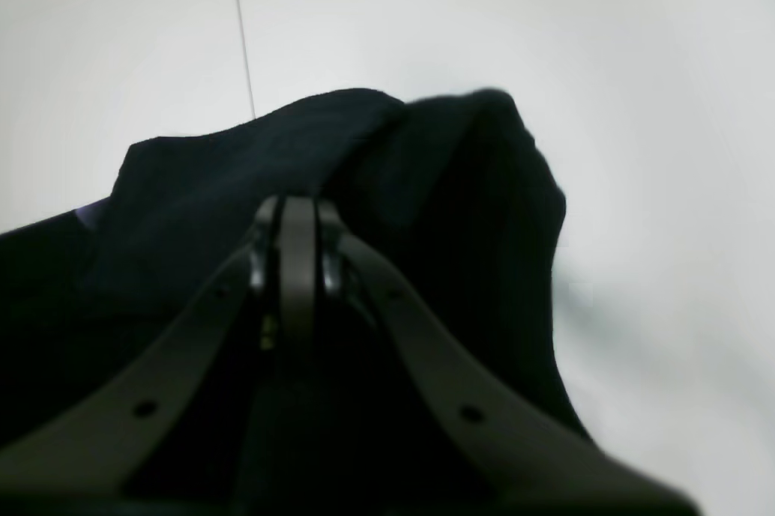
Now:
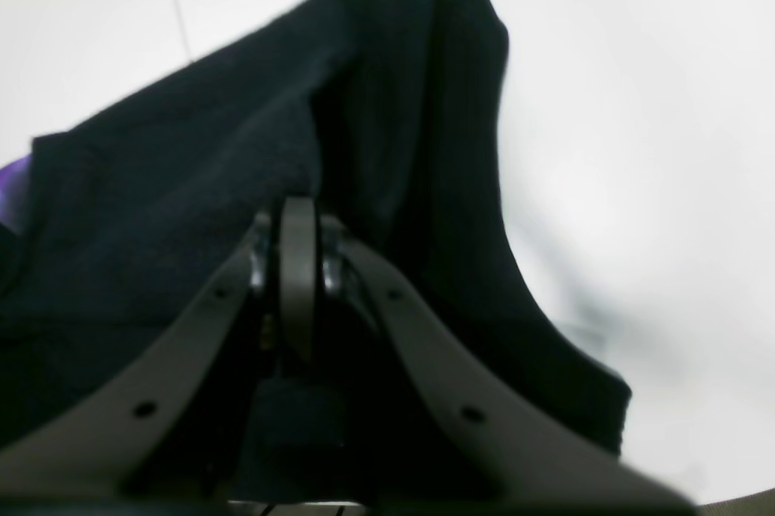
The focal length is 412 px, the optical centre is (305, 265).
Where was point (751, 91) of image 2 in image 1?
[741, 264]
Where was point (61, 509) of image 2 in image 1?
on the gripper
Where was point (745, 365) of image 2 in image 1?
[742, 495]
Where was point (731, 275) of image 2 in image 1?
[728, 416]
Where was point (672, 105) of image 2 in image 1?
[675, 267]
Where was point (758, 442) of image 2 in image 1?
out of view
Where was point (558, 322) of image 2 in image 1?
hidden
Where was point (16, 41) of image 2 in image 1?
[109, 145]
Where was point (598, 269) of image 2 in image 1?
[613, 398]
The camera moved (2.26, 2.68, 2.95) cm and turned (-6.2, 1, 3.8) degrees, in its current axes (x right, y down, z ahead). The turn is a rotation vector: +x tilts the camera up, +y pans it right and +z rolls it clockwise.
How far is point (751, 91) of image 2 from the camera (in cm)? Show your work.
In image 1: (741, 264)
Lens distortion: too large to triangulate
Estimated depth ≈ 12.8 cm
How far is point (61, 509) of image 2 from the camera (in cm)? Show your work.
In image 1: it moves with the camera, so can't triangulate
Estimated depth ≈ 3.7 cm
